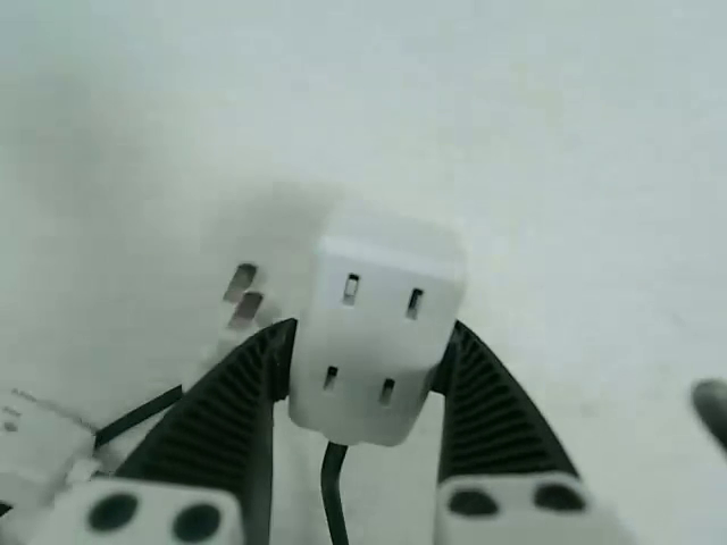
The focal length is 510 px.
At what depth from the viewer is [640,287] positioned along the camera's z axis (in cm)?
15.4

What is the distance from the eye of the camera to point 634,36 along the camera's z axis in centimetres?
12.7

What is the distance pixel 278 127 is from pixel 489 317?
3.41 inches

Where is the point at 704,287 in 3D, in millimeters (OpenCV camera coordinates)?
(102, 7, 151)

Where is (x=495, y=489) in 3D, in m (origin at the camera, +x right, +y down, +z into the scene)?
(0.020, 0.032, 0.075)

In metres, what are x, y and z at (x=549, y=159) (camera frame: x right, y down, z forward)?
(0.053, -0.029, 0.142)

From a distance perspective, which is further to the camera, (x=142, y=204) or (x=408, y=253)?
(x=142, y=204)

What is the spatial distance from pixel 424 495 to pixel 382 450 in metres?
0.026

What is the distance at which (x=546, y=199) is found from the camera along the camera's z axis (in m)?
0.146

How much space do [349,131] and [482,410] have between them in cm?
8.5

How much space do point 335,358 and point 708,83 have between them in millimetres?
115

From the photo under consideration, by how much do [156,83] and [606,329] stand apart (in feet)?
0.500

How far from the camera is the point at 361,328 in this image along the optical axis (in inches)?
4.48

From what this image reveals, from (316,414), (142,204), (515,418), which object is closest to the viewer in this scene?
(515,418)

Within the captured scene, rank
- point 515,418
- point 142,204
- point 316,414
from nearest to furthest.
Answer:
point 515,418, point 316,414, point 142,204

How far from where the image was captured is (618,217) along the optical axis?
14.6 centimetres

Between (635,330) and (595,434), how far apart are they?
0.042 m

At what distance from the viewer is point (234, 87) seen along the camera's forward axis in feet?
0.473

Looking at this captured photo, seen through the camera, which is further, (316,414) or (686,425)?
(686,425)

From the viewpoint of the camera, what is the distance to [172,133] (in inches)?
5.97

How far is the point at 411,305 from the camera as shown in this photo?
113mm

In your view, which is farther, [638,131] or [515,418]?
[638,131]

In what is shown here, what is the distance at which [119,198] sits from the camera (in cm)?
16.2
